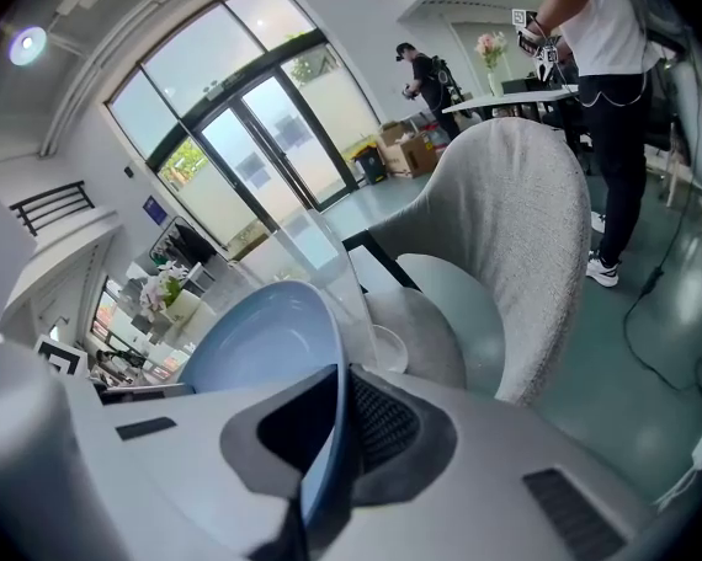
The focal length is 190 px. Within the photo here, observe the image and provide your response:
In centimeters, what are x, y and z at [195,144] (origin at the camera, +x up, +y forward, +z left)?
(212.4, 195.1, 243.0)

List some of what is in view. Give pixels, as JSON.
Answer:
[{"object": "plate", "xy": [260, 350]}]

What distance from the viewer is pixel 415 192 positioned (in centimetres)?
188.7

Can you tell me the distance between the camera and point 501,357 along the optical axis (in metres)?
0.594

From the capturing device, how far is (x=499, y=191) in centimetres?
19.1

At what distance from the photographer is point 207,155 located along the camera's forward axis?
2086 millimetres

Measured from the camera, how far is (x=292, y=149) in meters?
2.451

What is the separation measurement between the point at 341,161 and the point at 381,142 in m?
0.730

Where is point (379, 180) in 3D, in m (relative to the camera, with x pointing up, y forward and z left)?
(1.598, 2.723, -0.470)

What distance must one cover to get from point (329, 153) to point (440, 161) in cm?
298.4

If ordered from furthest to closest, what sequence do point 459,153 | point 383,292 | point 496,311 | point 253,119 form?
point 253,119 → point 496,311 → point 383,292 → point 459,153

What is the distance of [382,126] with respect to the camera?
2.220 m

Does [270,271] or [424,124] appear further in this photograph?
[424,124]

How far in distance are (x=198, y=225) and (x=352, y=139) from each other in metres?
2.982

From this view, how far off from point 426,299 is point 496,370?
0.476 metres

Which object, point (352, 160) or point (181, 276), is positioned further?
point (352, 160)

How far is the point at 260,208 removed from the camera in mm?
2777

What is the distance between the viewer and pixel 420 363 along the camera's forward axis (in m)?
0.353
